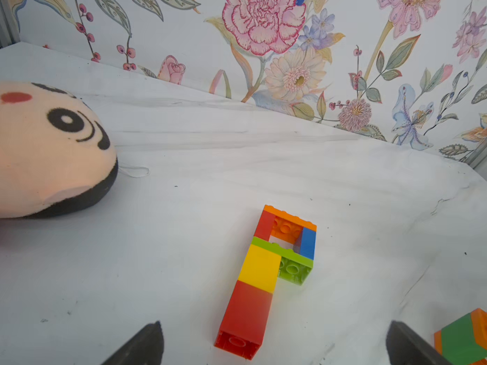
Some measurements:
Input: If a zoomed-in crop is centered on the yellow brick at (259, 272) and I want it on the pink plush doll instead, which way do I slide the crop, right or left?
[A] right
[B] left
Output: [B]
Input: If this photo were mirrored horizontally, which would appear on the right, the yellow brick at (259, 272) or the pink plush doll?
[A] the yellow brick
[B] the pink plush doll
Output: [B]
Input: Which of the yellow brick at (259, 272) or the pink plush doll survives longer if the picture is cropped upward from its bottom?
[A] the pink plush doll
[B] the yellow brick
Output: [A]
